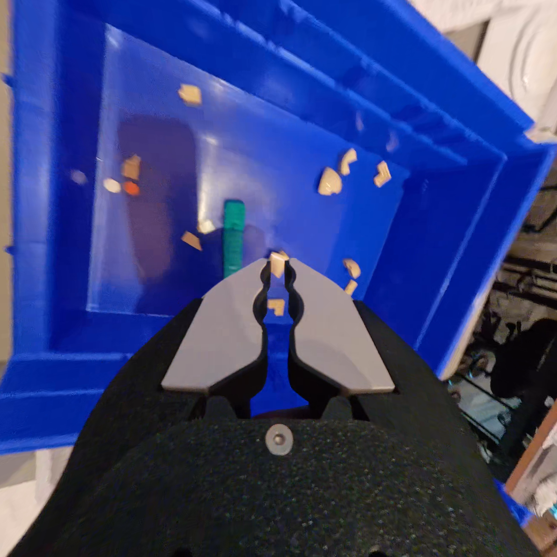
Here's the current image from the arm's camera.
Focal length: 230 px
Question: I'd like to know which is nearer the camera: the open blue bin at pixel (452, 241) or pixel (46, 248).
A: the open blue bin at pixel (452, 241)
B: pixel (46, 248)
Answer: B

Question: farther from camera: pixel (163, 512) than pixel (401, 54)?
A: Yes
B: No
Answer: B

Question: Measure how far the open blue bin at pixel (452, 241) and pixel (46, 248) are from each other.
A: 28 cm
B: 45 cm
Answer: A

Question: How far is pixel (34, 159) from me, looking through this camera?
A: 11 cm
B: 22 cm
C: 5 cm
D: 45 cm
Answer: A

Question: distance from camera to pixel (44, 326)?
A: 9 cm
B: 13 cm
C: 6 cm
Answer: B

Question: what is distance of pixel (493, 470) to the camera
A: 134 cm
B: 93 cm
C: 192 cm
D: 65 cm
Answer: A

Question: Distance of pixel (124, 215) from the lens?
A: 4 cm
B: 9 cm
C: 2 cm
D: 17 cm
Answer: D

